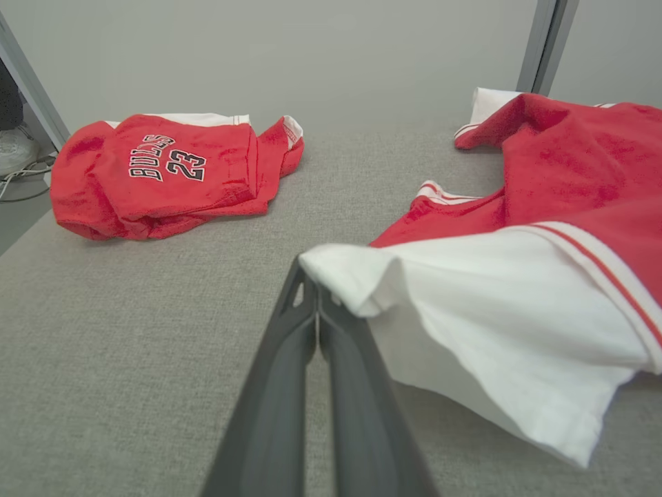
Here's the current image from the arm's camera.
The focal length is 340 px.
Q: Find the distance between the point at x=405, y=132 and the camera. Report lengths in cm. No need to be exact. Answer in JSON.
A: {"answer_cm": 35}
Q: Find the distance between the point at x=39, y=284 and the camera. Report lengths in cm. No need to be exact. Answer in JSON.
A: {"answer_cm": 25}
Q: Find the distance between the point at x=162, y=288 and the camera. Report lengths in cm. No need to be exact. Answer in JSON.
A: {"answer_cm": 22}
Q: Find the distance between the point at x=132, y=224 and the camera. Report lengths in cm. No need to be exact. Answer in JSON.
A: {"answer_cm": 25}
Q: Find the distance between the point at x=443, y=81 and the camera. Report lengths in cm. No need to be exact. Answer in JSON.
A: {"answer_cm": 62}
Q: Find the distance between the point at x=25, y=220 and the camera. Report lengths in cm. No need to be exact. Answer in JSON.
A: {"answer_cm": 111}
